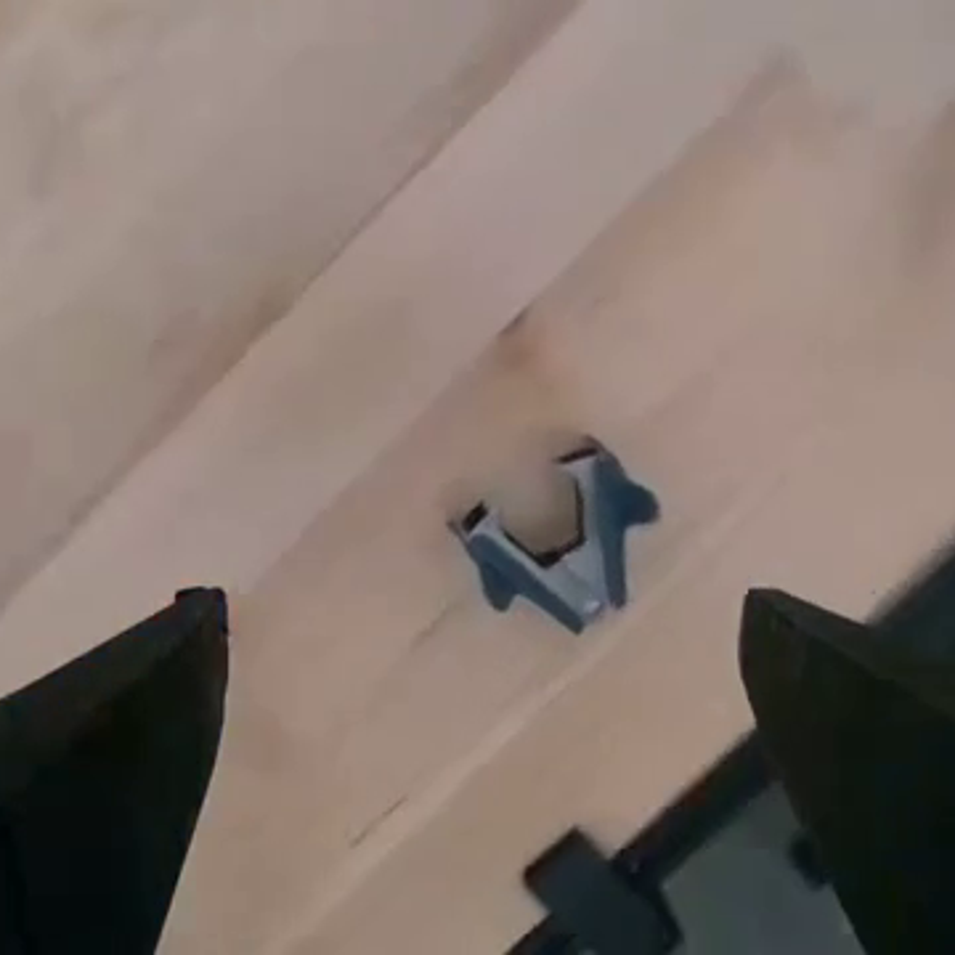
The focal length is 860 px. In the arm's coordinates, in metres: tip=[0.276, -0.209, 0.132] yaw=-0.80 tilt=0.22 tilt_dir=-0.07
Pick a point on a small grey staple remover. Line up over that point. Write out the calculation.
Small grey staple remover: at (611, 526)
Spot straight below the gripper: (379, 463)
Error right in the picture ≈ 0.061 m
Error up in the picture ≈ -0.016 m
Picture right, in the arm's axes = (cos(yaw), sin(yaw)) = (cos(-0.80), sin(-0.80)) = (0.697, -0.717)
Picture up, in the arm's axes = (-sin(yaw), cos(yaw)) = (0.717, 0.697)
Move = error right × picture right + error up × picture up = 0.061 × (0.697, -0.717) + (-0.016) × (0.717, 0.697) = (0.031, -0.055) m
New position = tip + move = (0.276, -0.209) + (0.031, -0.055) = (0.307, -0.264) m
Length of the move = √(0.031² + (-0.055)²) = 0.063 m
Lined up already (within 0.02 m)? 0.063 ≥ 0.02, so no
